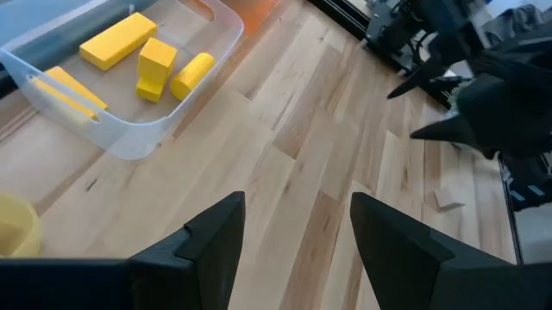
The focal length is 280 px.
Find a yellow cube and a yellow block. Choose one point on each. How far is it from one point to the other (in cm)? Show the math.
Yellow cube: at (158, 52), depth ~ 28.5 cm
Yellow block: at (106, 48), depth ~ 29.5 cm
Difference in the image plane ~ 6.1 cm
Depth difference = 29.5 - 28.5 = 1.0 cm
Total distance = sqrt(difference in the image plane**2 + depth difference**2) = sqrt(6.1**2 + 1.0**2) = 6.2 cm
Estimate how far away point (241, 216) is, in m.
0.10
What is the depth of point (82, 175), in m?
0.25
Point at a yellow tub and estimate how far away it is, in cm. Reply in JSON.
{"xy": [20, 222], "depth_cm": 17.7}
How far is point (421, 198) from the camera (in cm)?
45.1
